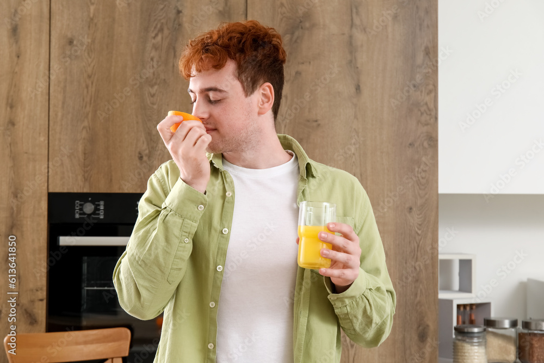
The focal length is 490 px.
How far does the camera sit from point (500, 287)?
258cm

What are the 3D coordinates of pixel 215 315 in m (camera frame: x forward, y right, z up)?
(1.04, -0.12, -0.29)

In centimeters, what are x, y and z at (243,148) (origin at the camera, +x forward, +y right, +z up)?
(116, -7, 8)

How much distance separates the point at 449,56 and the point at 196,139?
161 cm

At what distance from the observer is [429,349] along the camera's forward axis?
1.90 metres

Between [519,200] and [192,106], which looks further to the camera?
[519,200]

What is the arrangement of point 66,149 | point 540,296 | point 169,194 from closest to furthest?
point 169,194 < point 66,149 < point 540,296

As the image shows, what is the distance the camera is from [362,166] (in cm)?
193

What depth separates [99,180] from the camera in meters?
1.91

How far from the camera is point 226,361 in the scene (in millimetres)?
1040

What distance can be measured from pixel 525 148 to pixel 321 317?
1.58 metres

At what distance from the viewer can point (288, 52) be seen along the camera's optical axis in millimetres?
1948

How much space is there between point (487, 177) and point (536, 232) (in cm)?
65

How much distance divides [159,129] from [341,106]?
3.42 ft

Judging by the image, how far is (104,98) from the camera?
1916 millimetres

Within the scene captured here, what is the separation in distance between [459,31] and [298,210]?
156cm

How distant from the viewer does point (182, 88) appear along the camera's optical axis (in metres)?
1.94

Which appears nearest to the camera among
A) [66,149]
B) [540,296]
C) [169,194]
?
[169,194]

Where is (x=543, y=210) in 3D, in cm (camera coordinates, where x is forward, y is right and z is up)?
(259, 144, -15)

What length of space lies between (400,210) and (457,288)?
0.84m

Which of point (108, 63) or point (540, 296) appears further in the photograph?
point (540, 296)

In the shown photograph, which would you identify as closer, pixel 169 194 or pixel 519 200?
pixel 169 194

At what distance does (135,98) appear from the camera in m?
1.92
